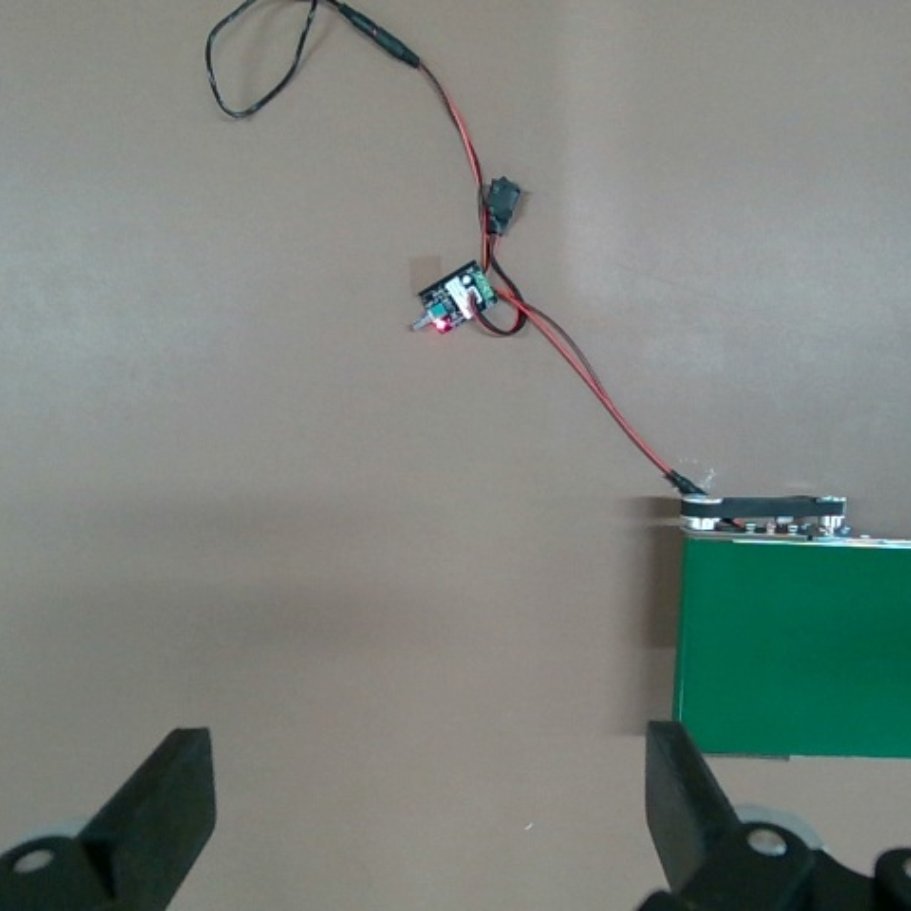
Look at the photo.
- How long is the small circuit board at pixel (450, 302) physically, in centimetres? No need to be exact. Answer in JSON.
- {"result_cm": 6}
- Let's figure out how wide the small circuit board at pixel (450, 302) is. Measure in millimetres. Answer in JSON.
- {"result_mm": 36}
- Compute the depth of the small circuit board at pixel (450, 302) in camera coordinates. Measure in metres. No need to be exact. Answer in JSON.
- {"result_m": 0.54}
